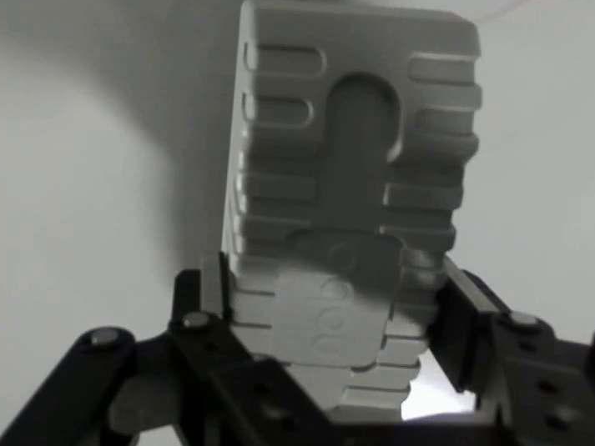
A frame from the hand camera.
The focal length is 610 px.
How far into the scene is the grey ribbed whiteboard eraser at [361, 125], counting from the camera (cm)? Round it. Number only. 14
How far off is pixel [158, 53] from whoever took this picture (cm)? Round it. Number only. 23
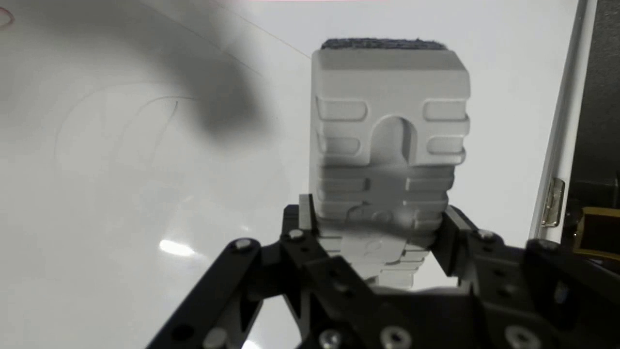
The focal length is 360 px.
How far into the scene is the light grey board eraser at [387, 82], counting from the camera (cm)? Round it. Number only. 12
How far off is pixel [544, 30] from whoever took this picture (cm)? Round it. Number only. 53
